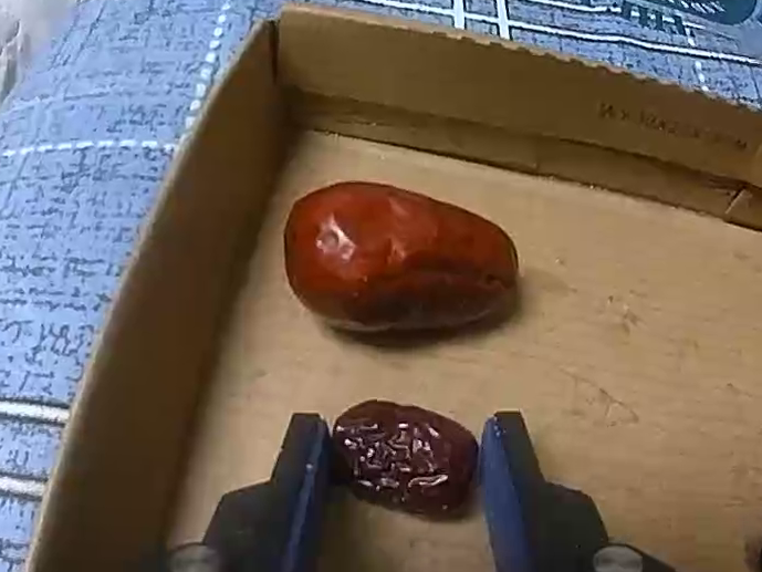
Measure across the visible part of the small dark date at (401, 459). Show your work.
True size: about 1.9 cm
Endpoints: (389, 508), (416, 406)
Apparent size = sqrt((416 - 389)^2 + (508 - 406)^2) = 106 px
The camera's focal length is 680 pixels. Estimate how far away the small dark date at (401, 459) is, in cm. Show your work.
Depth = focal length * true size / apparent size = 680 * 1.9 / 106 = 12.2 cm
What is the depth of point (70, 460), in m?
0.087
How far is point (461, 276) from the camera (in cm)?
12.8
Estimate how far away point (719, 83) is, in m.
0.207
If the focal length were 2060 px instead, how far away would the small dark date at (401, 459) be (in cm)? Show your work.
Depth = focal length * true size / apparent size = 2060 * 1.9 / 106 = 36.9 cm
